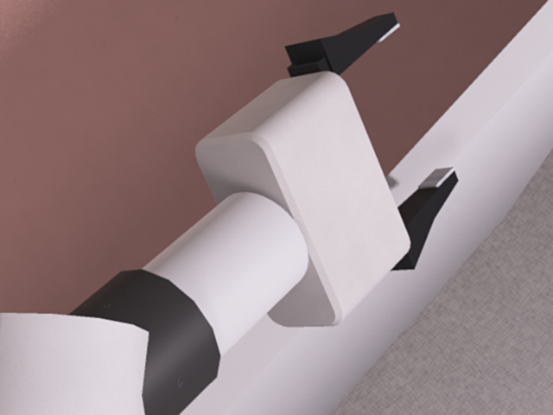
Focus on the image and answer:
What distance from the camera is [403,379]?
1809mm

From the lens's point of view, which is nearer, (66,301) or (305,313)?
(305,313)

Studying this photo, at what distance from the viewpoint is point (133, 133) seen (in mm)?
1010

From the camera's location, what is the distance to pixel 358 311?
0.886 metres

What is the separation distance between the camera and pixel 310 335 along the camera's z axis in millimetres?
727

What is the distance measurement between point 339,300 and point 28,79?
539 mm

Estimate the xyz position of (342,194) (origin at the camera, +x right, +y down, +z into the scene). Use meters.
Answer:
(0.028, -0.005, 0.556)

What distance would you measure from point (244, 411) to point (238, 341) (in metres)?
0.085

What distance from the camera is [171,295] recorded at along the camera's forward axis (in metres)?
0.480

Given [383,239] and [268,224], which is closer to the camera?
[268,224]

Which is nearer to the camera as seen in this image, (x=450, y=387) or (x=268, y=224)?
(x=268, y=224)

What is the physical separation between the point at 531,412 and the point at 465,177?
3.457ft

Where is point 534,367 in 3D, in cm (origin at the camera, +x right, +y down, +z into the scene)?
(35.9, 22.2, 181.2)

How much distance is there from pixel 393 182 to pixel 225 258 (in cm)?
18.9

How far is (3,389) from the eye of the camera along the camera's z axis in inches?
16.75

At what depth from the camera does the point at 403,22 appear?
103.1cm

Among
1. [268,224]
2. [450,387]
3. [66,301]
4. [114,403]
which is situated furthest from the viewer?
[450,387]

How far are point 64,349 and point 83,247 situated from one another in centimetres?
56.2

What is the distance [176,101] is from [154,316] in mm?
559

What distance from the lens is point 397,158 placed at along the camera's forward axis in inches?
39.52

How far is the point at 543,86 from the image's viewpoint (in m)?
0.808

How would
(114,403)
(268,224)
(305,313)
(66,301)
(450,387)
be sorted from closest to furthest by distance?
(114,403)
(268,224)
(305,313)
(66,301)
(450,387)

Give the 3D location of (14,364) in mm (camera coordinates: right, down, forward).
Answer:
(-86, 51, 427)
